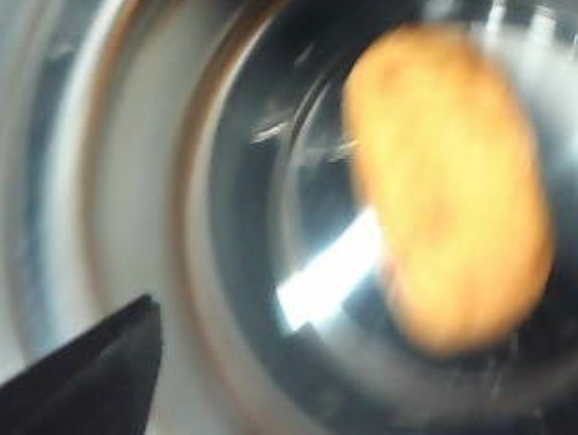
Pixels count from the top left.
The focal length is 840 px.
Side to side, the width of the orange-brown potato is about 4.9cm.
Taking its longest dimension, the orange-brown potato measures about 9.6cm.
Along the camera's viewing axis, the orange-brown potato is 23.2cm out.
